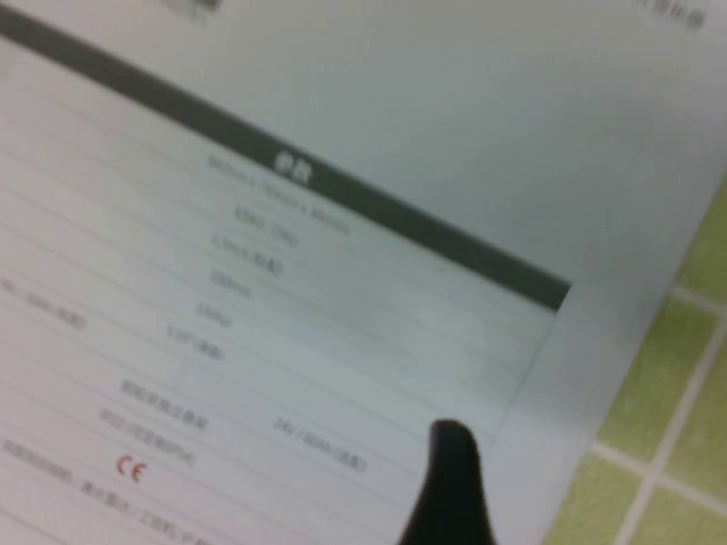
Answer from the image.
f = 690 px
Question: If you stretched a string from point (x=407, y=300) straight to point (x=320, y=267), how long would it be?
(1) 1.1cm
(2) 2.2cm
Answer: (2)

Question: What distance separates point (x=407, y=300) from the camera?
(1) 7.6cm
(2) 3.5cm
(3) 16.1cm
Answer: (3)

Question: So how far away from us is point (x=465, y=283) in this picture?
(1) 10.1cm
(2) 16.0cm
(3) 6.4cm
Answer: (2)

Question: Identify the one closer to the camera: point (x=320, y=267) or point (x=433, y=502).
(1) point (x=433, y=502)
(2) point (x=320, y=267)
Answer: (1)

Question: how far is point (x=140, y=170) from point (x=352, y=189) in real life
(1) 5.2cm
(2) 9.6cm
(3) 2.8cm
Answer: (1)

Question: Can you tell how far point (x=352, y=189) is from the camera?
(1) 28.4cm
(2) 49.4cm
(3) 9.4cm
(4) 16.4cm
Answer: (4)

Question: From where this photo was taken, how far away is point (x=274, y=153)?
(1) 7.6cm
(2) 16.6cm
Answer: (2)

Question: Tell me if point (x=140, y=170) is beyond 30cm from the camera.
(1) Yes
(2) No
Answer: (2)

